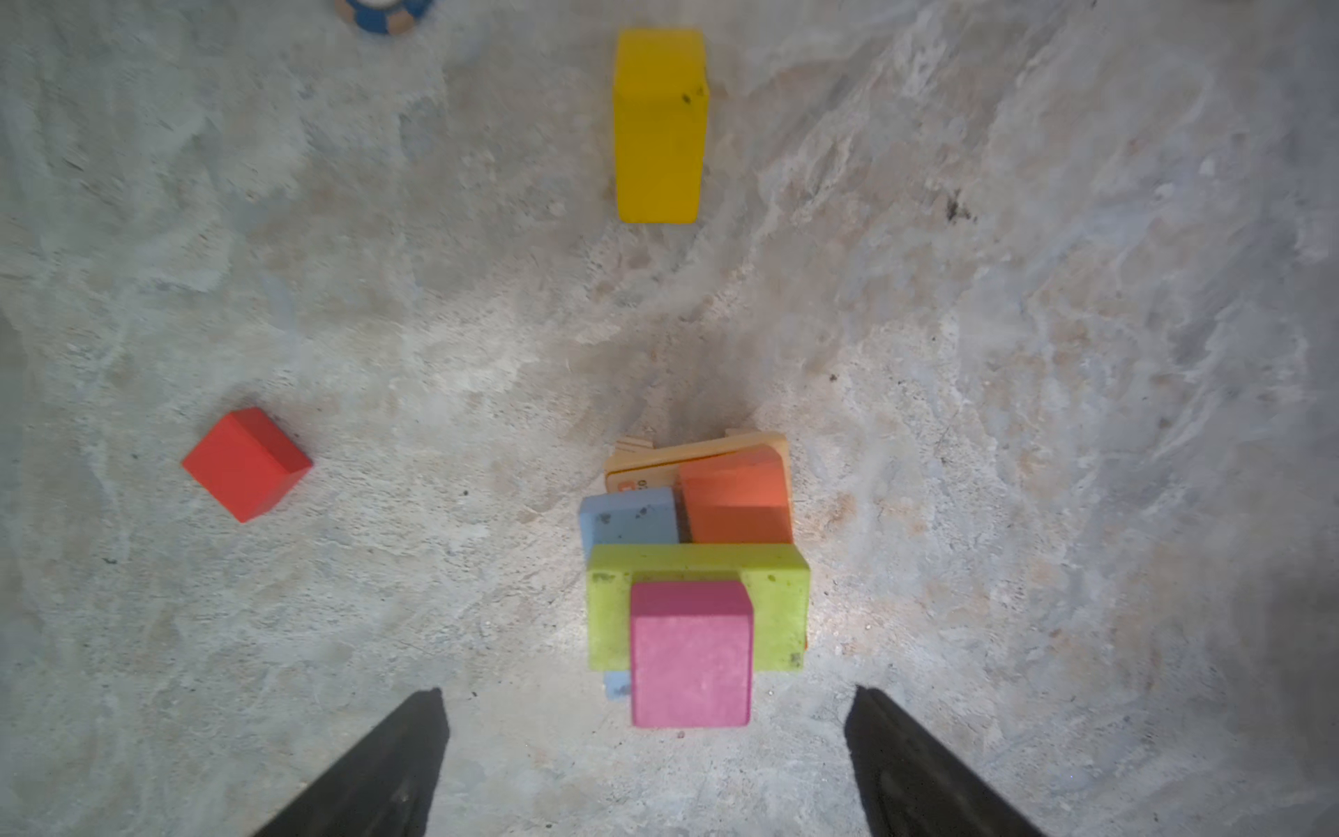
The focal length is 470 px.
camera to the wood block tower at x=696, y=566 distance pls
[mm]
128 mm
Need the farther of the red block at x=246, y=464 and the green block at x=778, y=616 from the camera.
the red block
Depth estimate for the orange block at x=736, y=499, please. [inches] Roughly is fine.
5 in
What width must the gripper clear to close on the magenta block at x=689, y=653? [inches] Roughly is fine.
1 in
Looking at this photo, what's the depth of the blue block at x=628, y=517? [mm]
139 mm
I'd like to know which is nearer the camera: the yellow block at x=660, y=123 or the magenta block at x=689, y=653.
the magenta block
